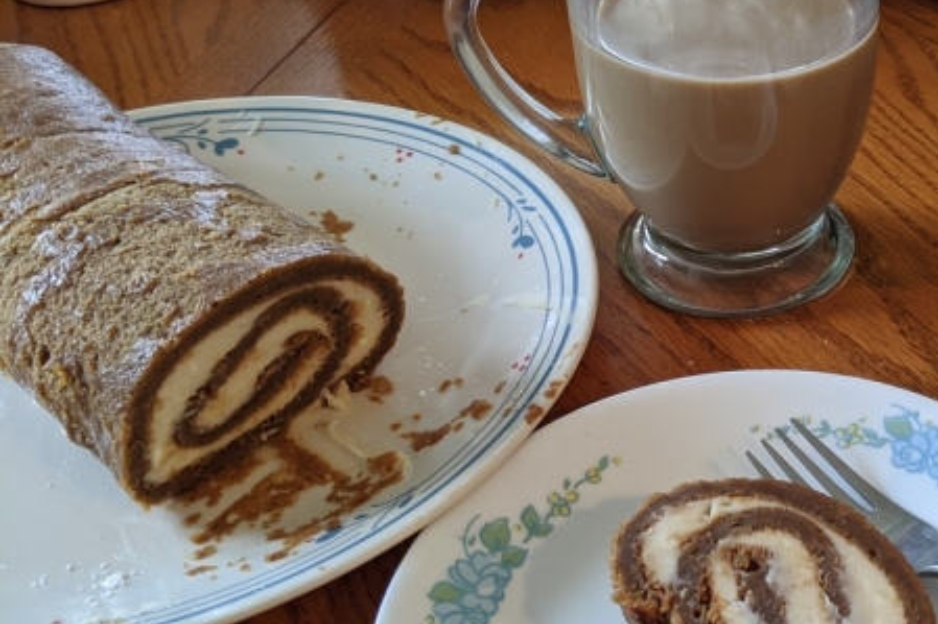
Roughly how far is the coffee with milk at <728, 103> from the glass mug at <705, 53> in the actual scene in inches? 0.8 inches
